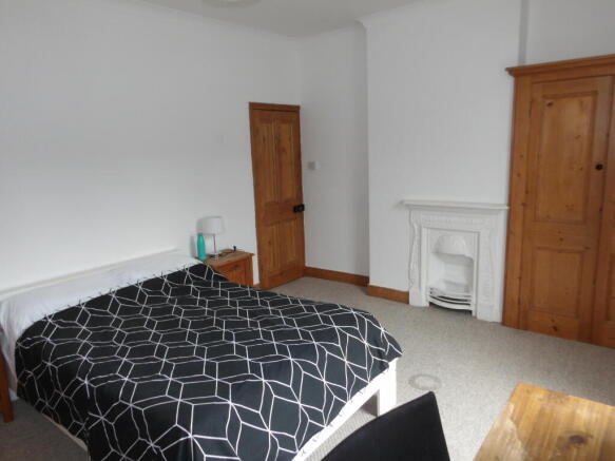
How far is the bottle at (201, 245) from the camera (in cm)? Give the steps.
Edges: (200, 233), (202, 261)
True span ≈ 25.6 cm
Span in the image = √((202 − 200)² + (261 − 233)²) = 28 px
Focal length ≈ 430 px
Distance from the camera = focal length × true span ÷ span in the image = 430 × 25.6 ÷ 28 = 393.1 cm
